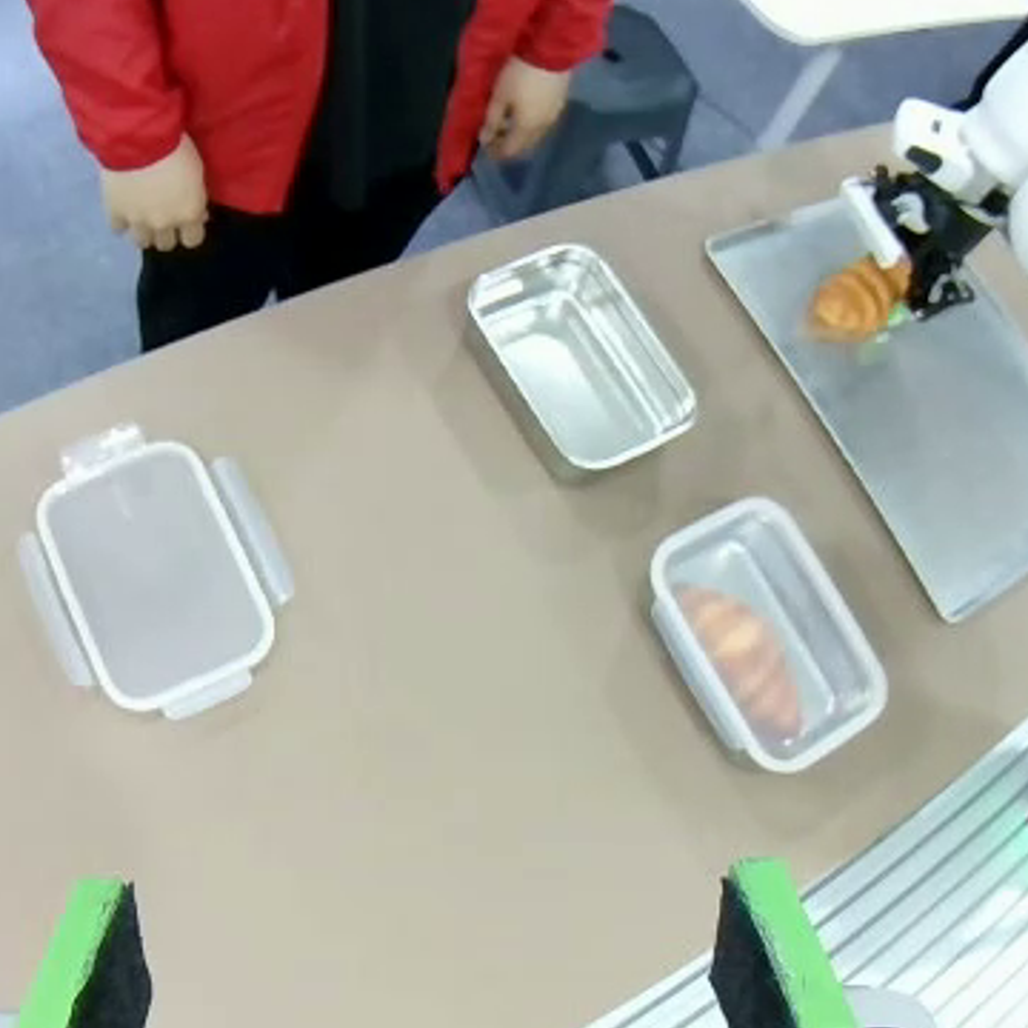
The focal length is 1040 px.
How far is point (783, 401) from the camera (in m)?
0.859
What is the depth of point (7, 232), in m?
1.782
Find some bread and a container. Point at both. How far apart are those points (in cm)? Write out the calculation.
Bread: pixel (852, 306), depth ~ 85.5 cm
Container: pixel (592, 386), depth ~ 82.7 cm
Difference in the image plane ~ 26.4 cm
Depth difference = 85.5 - 82.7 = 2.8 cm
Total distance = sqrt(difference in the image plane**2 + depth difference**2) = sqrt(26.4**2 + 2.8**2) = 26.5 cm
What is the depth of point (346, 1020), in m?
0.657
